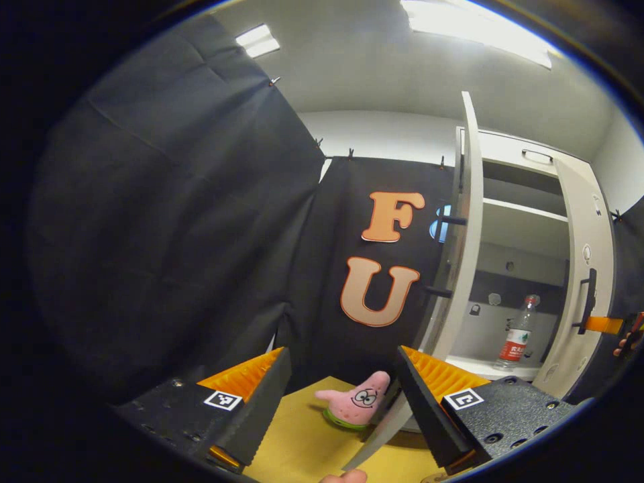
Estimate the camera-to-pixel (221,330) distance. Around 61 centimeters
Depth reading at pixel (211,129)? Around 51 centimeters
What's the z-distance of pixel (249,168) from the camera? Around 67 centimeters
